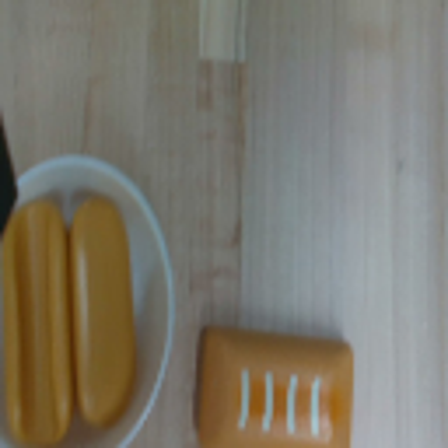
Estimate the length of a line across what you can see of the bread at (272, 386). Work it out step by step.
Actual size ≈ 9.5 cm
Edge pixels: (197, 386), (351, 386)
Apparent size = 351 − 197 = 154 px
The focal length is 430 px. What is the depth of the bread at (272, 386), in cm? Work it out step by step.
Depth = focal length × actual size / apparent size = 430 × 9.5 / 154 = 26.5 cm
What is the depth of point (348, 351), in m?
0.268
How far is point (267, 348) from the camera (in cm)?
26.6
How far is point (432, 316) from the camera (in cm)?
28.0
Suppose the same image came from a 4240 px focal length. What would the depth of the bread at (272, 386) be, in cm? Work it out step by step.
Depth = focal length × actual size / apparent size = 4240 × 9.5 / 154 = 261.6 cm
